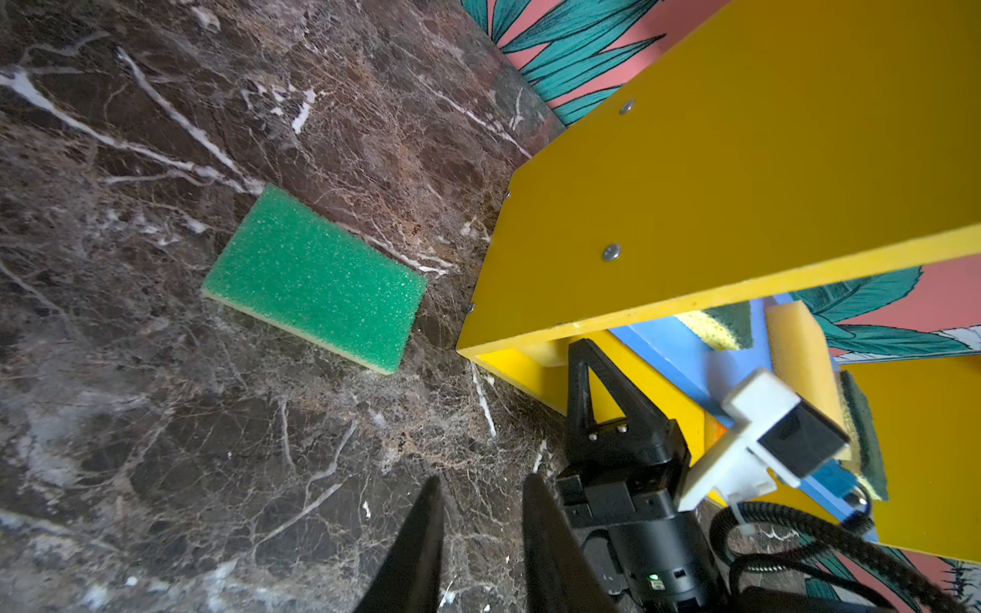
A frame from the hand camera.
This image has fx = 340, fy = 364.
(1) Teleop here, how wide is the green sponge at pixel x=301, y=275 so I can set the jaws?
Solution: 3 inches
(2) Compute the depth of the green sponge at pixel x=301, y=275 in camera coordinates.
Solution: 8 inches
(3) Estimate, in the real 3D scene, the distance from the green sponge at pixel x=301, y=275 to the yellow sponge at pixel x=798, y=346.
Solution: 15 inches
